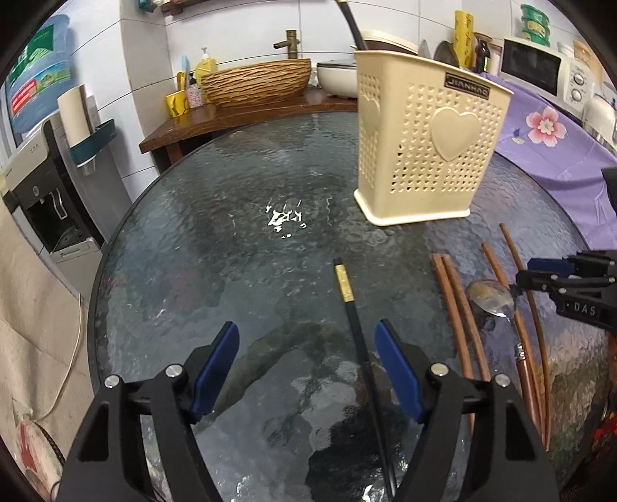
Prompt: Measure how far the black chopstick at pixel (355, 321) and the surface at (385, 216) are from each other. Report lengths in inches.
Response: 4.4 in.

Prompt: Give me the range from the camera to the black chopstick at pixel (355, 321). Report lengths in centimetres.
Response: 15.8 cm.

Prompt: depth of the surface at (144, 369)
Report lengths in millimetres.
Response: 136 mm.

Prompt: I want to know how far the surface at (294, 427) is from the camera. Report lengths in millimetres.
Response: 115 mm.

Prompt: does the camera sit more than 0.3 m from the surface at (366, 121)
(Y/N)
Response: N.

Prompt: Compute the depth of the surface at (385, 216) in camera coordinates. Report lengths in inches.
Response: 8.5 in.

